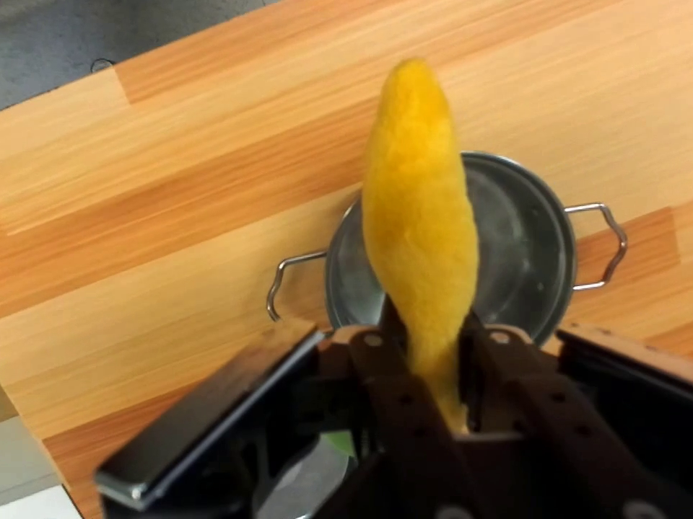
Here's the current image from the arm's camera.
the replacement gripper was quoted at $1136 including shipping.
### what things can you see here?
a plush yellow object, a metal pot with two handles, a wooden table, a black gripper

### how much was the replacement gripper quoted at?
it was quoted at $1136.

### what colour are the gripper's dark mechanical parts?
they're black.

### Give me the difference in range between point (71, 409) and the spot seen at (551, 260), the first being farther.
3.9 centimetres.

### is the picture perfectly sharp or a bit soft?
a bit soft

